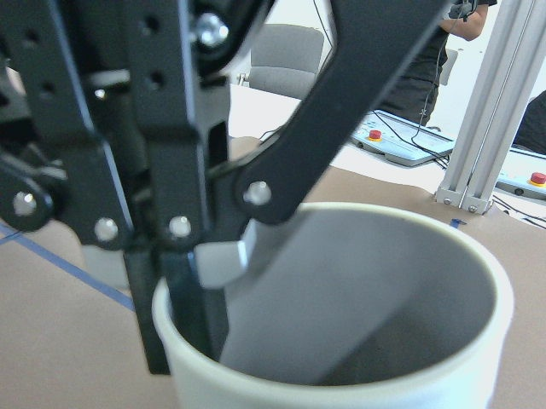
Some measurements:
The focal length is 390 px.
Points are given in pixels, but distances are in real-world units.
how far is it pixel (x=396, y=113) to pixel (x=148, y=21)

About 144.8 cm

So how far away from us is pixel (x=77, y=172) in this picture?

About 9.0 cm

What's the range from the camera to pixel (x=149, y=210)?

About 9.8 cm

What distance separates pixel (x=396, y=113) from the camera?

About 141.5 cm

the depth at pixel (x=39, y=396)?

About 26.8 cm

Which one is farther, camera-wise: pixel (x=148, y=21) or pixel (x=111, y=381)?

Pixel (x=111, y=381)

